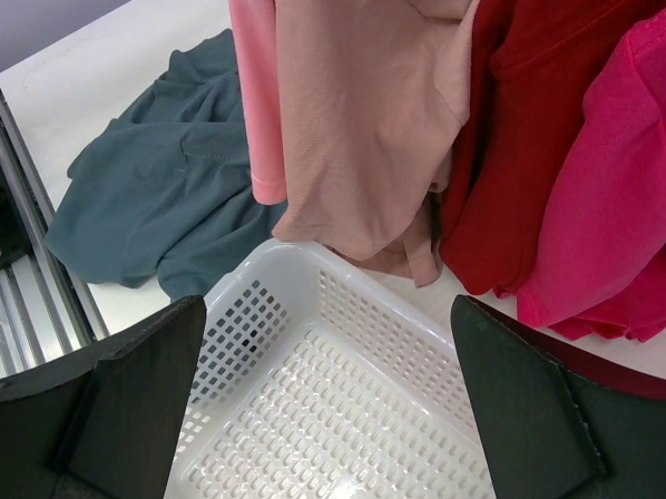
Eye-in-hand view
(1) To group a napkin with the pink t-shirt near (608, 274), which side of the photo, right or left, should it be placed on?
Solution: right
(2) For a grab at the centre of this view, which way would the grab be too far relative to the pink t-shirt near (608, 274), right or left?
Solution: left
